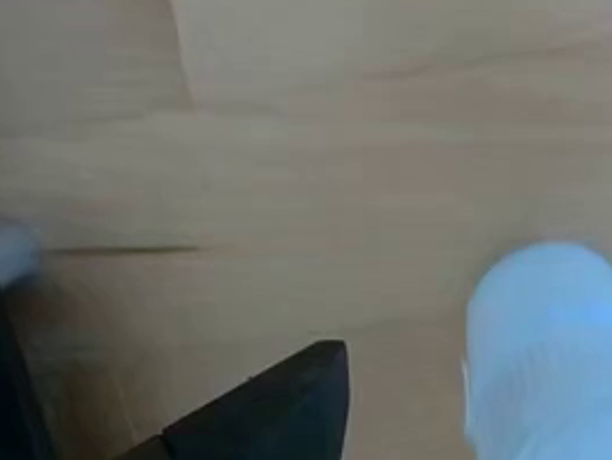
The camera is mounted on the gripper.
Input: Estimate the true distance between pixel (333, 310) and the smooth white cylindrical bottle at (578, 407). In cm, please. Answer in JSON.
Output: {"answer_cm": 7.5}
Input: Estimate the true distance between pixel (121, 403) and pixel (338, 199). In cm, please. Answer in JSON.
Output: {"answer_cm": 6.6}
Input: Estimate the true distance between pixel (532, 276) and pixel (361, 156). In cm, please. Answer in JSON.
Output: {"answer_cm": 4.1}
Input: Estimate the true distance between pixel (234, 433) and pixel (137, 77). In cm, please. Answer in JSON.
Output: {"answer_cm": 9.5}
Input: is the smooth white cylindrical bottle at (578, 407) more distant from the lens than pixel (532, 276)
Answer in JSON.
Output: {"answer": false}
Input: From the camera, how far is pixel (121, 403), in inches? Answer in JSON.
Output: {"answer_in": 6.8}
